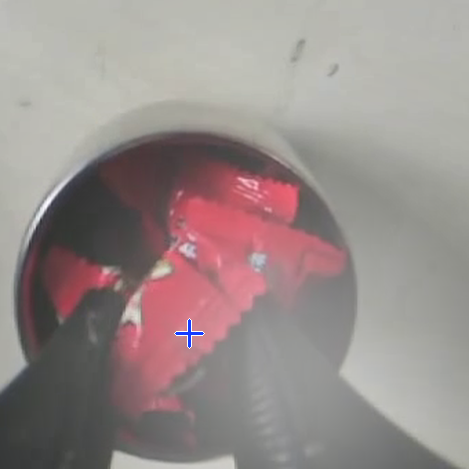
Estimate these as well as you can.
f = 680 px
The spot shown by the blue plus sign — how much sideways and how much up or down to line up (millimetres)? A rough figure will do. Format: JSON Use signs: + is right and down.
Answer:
{"right_mm": 1, "down_mm": -11}
